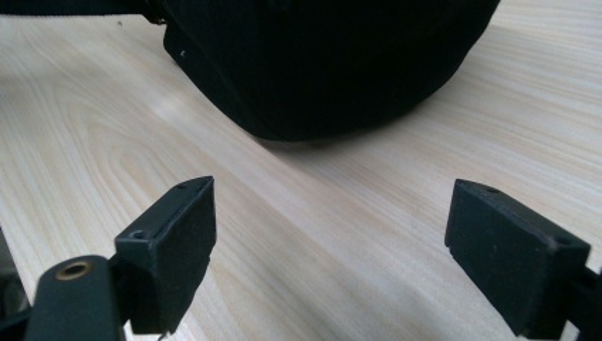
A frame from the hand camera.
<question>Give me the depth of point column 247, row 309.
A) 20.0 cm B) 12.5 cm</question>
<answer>B</answer>
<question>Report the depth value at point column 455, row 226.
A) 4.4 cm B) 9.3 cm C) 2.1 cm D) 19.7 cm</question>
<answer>B</answer>
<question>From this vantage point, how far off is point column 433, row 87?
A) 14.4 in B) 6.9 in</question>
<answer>B</answer>
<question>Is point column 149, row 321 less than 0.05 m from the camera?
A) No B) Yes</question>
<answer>A</answer>
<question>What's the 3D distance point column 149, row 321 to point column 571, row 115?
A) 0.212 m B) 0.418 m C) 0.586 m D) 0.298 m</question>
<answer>A</answer>
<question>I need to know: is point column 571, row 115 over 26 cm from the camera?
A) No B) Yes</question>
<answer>A</answer>
